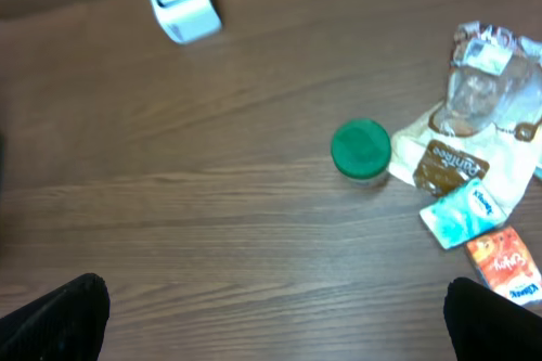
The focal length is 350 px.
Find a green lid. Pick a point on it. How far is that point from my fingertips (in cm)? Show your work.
Where the fingertips would meet: pixel (277, 293), depth ≈ 9.5 cm
Green lid: pixel (360, 147), depth ≈ 38.2 cm
Forward = object depth - fingertip depth = 38.2 - 9.5 = 28.7 cm
Right of the fingertips ≈ 8.9 cm
Down from the fingertips ≈ -5.2 cm
Distance = √(forward² + right² + down²) = √(28.7² + 8.9² + (-5.2)²) = 30.5 cm
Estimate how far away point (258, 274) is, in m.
0.47
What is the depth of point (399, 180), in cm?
44.2
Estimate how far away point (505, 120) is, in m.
0.40
